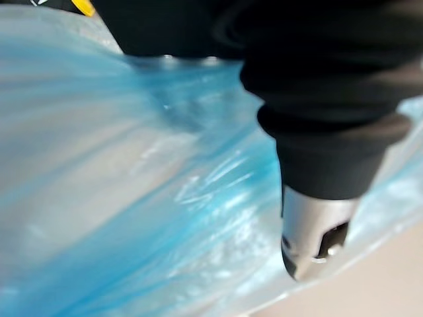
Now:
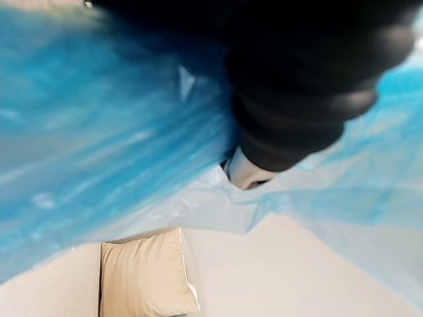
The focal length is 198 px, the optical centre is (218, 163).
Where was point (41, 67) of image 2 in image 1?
out of view
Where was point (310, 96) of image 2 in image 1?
on the gripper
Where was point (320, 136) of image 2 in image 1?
on the gripper
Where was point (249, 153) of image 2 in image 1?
on the gripper
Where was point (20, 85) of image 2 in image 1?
out of view
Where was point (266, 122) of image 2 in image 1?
on the gripper
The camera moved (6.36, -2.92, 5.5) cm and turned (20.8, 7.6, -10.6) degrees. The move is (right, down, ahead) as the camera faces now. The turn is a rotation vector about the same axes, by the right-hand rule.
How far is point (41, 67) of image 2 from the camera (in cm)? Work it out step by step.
In image 1: out of view, so can't triangulate
Depth ≈ 8.0 cm
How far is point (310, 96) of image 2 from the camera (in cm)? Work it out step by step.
In image 1: it moves with the camera, so can't triangulate
Depth ≈ 6.0 cm
